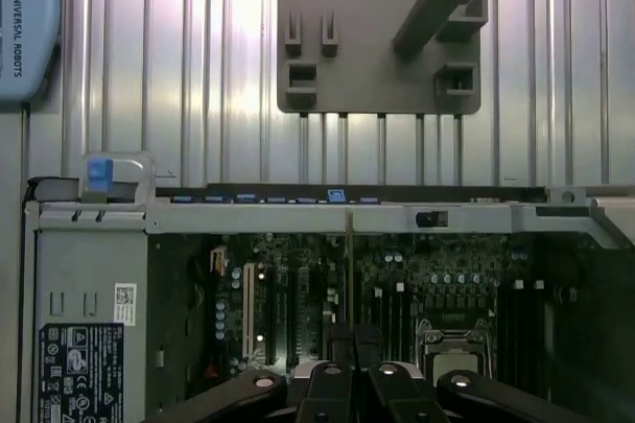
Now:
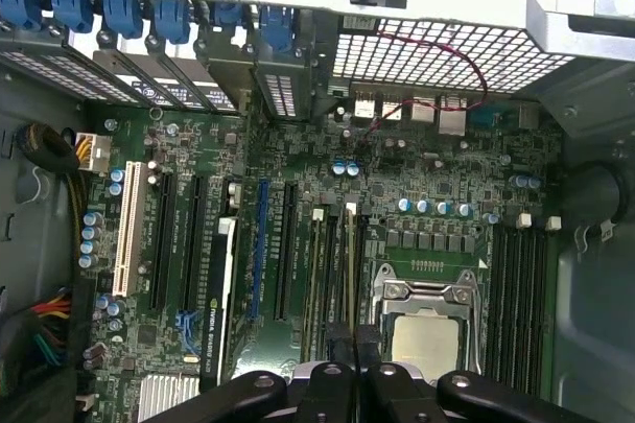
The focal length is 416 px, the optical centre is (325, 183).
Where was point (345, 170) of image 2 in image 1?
[393, 258]
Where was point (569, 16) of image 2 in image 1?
[536, 207]
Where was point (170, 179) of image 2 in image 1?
[271, 272]
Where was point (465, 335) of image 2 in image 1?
[482, 364]
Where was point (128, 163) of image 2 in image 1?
[245, 266]
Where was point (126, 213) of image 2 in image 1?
[247, 301]
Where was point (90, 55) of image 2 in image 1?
hidden
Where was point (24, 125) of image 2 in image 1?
[190, 260]
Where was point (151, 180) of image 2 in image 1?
[261, 276]
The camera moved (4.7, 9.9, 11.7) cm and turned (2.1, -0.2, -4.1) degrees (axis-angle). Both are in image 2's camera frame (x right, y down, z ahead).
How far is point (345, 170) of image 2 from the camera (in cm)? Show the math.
Same point in image 1: (393, 258)
Lens distortion: small
With the camera's turn undone = (393, 258) rotated by (-2.1, 0.2, 4.1) degrees = (389, 279)
Disparity in y = 279 - 170 = 109 px
Pixels from centre = 279 - 183 = 96 px
Depth = (focal length * move down - pixels from centre * move ahead) / disparity = (416 * 9.9 - 96 * 11.7) / 109 = (4118.4 - 1123.2) / 109 = 2995.2 / 109 = 27.5 cm
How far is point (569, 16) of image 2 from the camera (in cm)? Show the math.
Same point in image 1: (536, 207)
Lens distortion: small
With the camera's turn undone = (536, 207) rotated by (-2.1, 0.2, 4.1) degrees = (536, 238)
Disparity in y = 238 - 16 = 222 px
Pixels from centre = 238 - 183 = 55 px
Depth = (focal length * move down - pixels from centre * move ahead) / disparity = (416 * 9.9 - 55 * 11.7) / 222 = (4118.4 - 643.5) / 222 = 3474.9 / 222 = 15.7 cm
